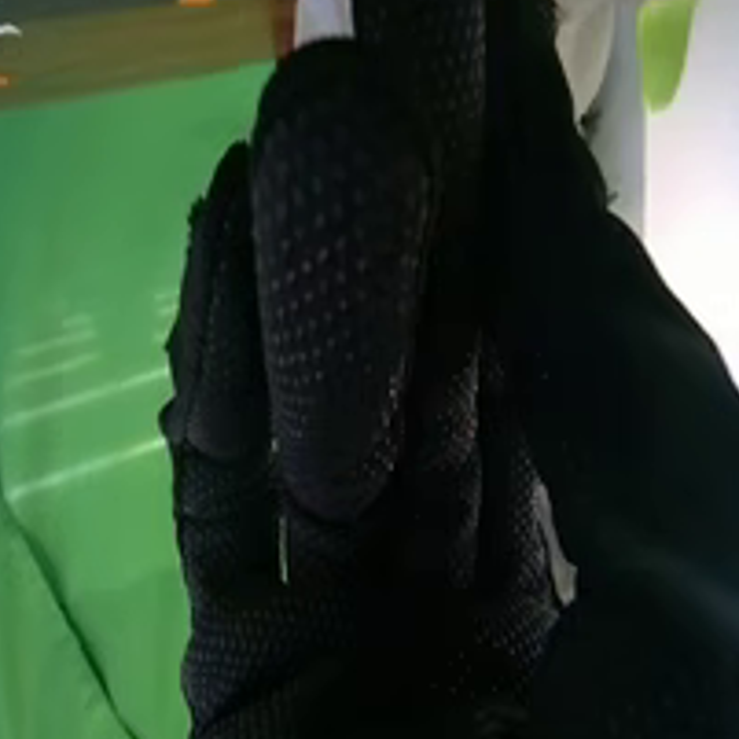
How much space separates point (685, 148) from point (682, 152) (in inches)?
0.74

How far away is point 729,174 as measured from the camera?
2.330 meters

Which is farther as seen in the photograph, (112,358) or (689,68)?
(689,68)

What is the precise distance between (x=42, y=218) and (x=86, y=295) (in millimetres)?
142

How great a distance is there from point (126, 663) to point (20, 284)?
670mm

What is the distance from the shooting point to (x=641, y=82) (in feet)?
7.564

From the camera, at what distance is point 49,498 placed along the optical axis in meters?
1.107

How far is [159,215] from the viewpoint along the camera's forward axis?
1.086 m

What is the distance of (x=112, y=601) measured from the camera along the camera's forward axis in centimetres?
119.7

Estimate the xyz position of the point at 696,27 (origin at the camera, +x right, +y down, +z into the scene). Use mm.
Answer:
(1712, -1008, 2169)

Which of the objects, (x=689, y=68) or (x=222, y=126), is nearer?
(x=222, y=126)

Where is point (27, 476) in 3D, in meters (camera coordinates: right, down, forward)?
(-0.911, 0.160, 1.082)

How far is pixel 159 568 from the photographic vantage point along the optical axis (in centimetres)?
123.4

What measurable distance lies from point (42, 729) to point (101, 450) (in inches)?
19.60

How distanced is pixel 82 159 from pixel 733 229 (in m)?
3.129

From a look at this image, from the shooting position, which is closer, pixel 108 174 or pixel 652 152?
pixel 108 174

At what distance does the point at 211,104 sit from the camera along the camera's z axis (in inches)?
42.69

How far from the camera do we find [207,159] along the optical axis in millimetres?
1100

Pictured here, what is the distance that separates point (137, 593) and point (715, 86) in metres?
2.993

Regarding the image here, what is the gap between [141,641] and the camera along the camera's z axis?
4.069ft

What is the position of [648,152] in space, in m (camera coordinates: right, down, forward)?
(1.615, -0.707, 2.401)
